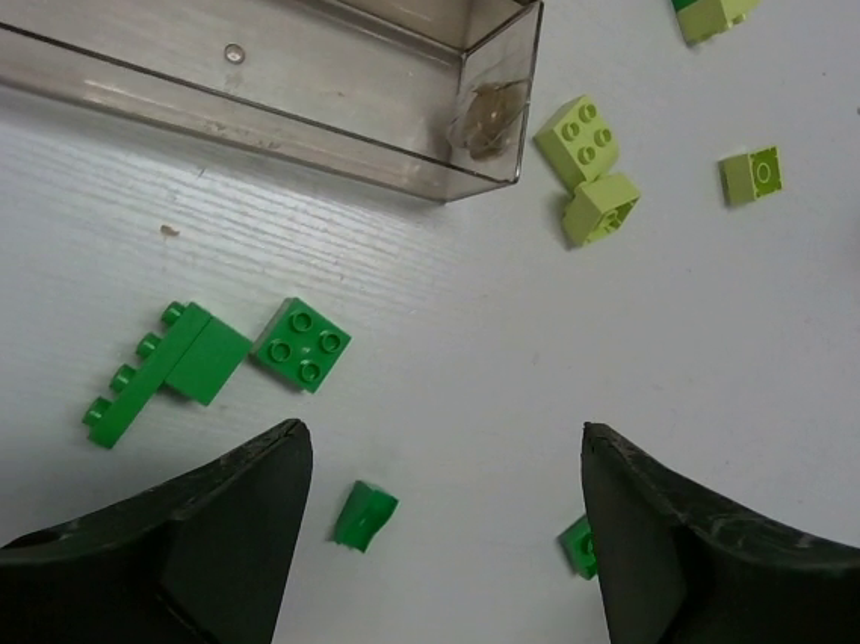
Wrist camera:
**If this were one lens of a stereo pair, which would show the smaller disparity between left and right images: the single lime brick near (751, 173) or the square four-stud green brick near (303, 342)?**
The single lime brick

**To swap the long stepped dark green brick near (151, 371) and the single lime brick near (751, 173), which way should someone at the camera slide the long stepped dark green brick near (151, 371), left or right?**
Right

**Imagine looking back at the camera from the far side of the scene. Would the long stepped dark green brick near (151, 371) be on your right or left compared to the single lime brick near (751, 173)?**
Right

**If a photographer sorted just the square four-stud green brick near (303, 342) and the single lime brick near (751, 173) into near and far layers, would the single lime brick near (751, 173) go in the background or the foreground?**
The background

